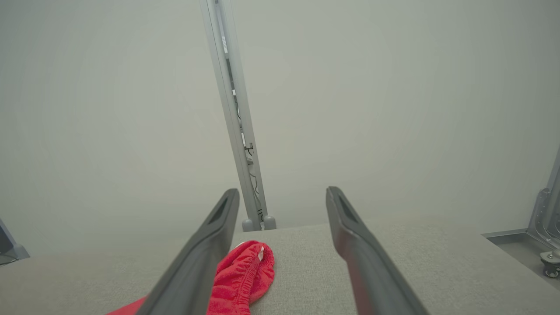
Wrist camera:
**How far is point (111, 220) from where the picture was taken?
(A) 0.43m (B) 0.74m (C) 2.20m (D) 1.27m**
B

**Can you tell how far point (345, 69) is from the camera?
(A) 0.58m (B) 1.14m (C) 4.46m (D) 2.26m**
A

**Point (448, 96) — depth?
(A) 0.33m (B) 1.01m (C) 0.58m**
C

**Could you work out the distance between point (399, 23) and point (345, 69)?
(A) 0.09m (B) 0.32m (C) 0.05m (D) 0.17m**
D

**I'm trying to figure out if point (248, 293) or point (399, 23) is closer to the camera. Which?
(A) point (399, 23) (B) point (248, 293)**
B

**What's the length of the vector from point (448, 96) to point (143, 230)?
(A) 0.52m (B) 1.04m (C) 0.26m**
B

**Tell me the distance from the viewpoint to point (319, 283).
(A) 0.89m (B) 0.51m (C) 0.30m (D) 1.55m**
C

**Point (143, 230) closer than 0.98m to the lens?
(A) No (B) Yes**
B

